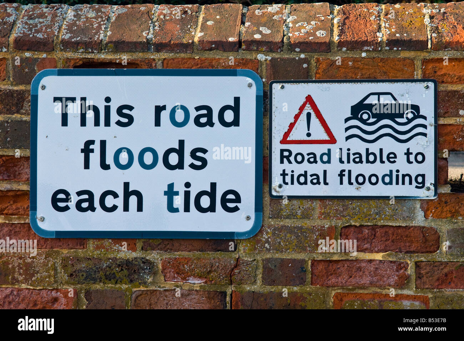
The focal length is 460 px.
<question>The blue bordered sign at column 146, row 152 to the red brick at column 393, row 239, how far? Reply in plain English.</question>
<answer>Straight-line distance, the blue bordered sign at column 146, row 152 to the red brick at column 393, row 239: 578mm.</answer>
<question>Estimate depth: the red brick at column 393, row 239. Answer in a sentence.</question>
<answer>The distance from the camera to the red brick at column 393, row 239 comes out to 1022mm.</answer>
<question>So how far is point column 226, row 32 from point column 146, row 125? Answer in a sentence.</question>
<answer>In the real scene, point column 226, row 32 and point column 146, row 125 are separated by 273mm, point to point.</answer>
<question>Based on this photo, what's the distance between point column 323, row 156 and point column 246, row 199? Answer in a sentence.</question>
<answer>The Euclidean distance from point column 323, row 156 to point column 246, row 199 measures 196mm.</answer>
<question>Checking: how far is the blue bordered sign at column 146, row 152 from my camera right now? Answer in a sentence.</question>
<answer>The distance from the camera to the blue bordered sign at column 146, row 152 is 1035mm.</answer>
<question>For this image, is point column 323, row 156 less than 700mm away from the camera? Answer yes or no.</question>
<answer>No.</answer>
